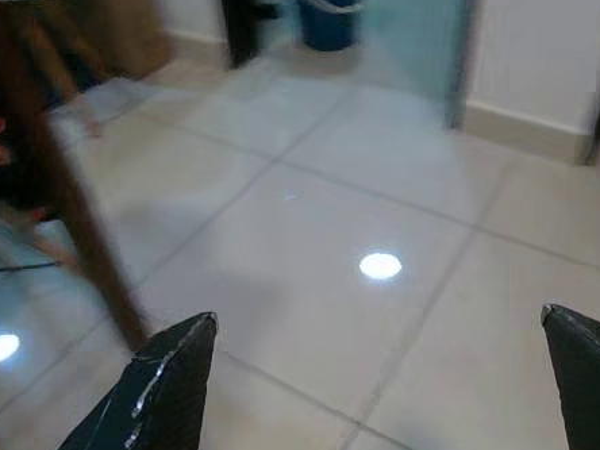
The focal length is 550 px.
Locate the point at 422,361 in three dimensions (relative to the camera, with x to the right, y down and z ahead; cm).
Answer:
(20.6, 23.0, 89.9)

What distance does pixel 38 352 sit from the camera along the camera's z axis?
97.4 centimetres

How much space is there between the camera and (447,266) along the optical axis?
103.1cm

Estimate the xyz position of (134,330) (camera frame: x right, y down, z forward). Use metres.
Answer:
(-0.272, 0.174, 0.912)

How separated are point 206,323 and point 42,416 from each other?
0.917m

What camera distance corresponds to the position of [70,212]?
0.752 meters

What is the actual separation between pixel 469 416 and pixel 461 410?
1.6cm

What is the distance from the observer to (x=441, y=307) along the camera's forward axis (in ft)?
3.177

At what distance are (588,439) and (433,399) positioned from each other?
32.29 inches

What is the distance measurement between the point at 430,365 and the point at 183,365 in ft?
2.829

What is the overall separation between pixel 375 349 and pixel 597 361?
867 millimetres

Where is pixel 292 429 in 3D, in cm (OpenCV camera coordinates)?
(-1.1, 31.9, 84.4)

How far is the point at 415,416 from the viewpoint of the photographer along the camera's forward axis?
0.837 meters

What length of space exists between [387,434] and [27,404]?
1.909ft

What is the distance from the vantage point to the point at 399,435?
0.821 metres

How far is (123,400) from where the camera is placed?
0.080 m

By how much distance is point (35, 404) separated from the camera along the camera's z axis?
35.53 inches

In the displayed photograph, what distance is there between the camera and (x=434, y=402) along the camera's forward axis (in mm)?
850
